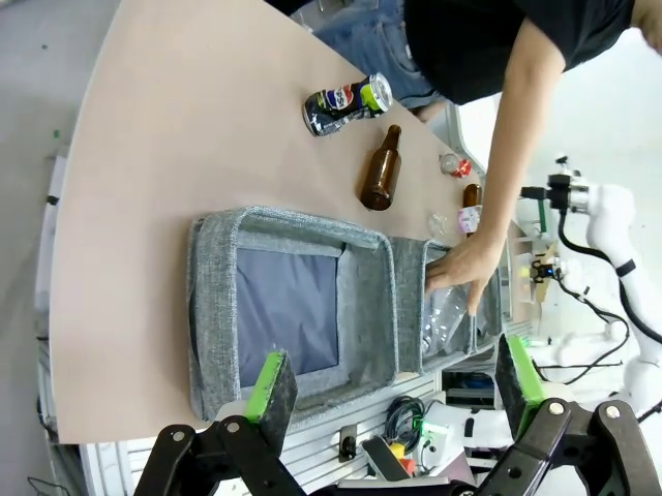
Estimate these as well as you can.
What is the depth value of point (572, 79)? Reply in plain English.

Estimated at 212.3 centimeters.

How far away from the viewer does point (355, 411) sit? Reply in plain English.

The depth is 79.7 centimeters.

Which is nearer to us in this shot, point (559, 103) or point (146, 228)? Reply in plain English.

Point (146, 228) is the nearer one.

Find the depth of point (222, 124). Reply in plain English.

It's 42.9 centimeters away.

